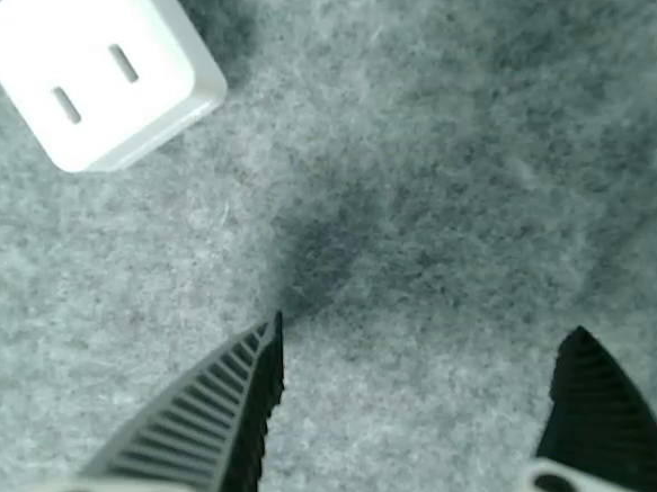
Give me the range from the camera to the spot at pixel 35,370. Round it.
0.16 meters
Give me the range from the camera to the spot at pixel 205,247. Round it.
0.14 meters
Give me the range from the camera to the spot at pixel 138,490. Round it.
0.07 meters
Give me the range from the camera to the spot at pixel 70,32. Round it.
0.10 meters
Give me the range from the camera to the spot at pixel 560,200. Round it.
0.13 meters
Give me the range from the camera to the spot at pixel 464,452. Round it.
0.17 meters
